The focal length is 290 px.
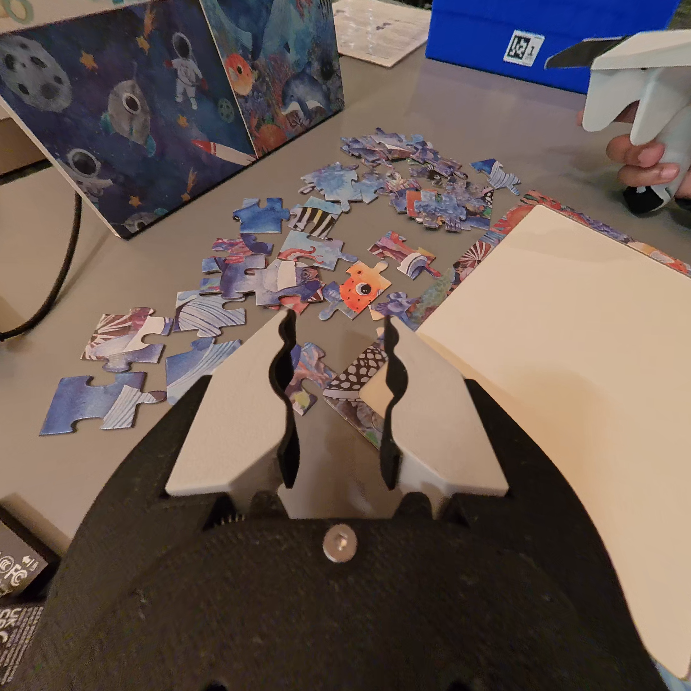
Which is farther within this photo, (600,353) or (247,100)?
(247,100)

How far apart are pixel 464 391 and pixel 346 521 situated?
0.177 ft

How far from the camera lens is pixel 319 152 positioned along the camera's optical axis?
12.11 inches

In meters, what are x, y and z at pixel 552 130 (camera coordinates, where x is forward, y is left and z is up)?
(0.358, -0.256, 0.265)

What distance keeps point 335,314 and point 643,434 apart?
205mm

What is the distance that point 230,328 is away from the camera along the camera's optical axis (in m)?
0.199

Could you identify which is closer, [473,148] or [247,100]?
[247,100]

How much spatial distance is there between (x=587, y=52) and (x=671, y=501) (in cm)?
32.3

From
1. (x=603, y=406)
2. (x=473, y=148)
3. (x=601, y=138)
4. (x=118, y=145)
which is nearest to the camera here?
(x=603, y=406)

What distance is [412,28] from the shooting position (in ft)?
1.651

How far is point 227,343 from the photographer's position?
191 mm

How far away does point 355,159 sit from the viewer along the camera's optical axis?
305mm

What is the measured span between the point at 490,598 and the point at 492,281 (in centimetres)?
22.7

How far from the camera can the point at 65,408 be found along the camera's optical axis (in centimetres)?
16.4

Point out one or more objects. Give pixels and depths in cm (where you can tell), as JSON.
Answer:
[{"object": "blue bin", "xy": [523, 37], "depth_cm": 39.1}, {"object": "puzzle tray", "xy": [560, 355], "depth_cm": 20.0}, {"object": "picture box", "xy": [131, 112], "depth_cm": 20.6}, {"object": "black cable", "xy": [63, 269]}]

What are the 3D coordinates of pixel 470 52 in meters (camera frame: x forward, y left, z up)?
(0.424, -0.182, 0.428)

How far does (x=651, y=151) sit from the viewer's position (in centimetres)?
23.4

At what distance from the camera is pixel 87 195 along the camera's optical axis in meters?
0.205
